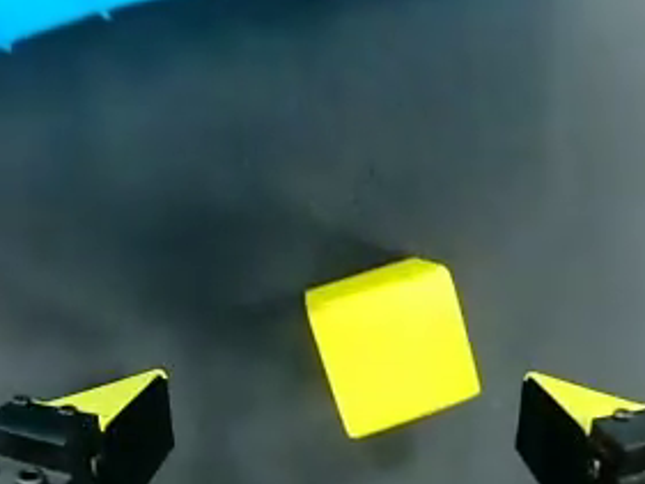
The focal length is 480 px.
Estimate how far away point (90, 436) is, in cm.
6.8
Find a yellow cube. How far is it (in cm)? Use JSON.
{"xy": [391, 333], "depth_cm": 9.6}
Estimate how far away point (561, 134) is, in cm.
13.5
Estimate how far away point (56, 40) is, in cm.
12.0
